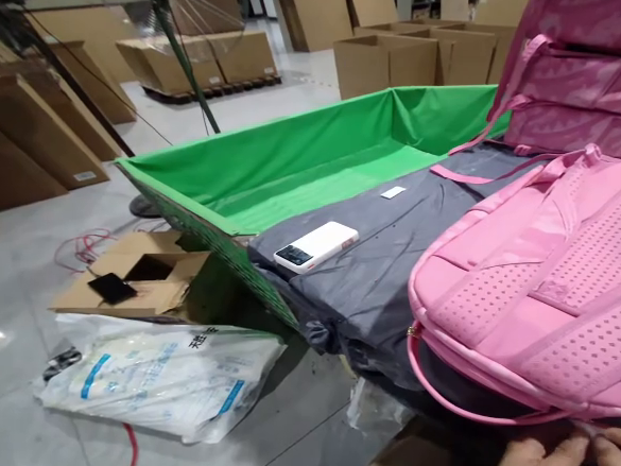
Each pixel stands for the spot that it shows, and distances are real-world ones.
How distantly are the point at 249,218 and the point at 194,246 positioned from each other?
50.6 cm

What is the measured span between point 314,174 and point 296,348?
1516 millimetres

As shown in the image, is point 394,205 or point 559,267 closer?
point 559,267

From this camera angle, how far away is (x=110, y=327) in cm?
115.0

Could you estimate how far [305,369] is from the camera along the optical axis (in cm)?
109.7

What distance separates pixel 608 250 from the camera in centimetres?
33.7

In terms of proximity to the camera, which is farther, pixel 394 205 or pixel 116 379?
pixel 116 379

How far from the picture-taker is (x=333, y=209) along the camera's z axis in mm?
713

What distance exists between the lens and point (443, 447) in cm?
33.6

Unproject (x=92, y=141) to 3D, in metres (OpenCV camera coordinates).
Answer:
(-1.450, -0.816, 2.777)

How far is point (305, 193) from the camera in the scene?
83.18 inches

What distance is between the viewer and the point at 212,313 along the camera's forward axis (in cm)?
114.2

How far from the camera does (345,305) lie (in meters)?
0.477

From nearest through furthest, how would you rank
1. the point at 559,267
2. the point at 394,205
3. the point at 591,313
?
the point at 591,313 → the point at 559,267 → the point at 394,205

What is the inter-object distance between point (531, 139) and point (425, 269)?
707 millimetres

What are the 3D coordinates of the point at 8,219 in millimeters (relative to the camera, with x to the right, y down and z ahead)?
(-1887, -89, 2607)

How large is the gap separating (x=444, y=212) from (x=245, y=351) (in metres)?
0.816

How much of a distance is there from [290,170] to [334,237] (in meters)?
1.700

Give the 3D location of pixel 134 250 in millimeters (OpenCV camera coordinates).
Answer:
(-599, 91, 1316)

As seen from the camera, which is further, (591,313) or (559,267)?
(559,267)

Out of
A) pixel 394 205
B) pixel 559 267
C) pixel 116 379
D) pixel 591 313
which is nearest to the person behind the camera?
pixel 591 313

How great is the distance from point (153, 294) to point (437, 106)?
194.0 centimetres

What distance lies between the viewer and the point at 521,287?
292mm
